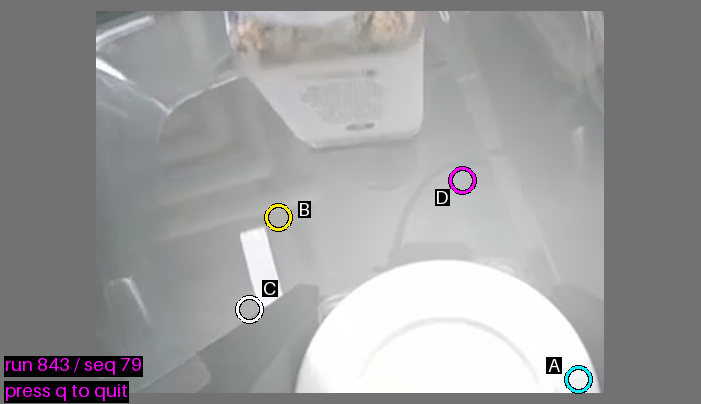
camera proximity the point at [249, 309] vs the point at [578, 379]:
The point at [578, 379]
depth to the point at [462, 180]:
7.6 in
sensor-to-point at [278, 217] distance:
7.8 in
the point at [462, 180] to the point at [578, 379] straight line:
4.6 in
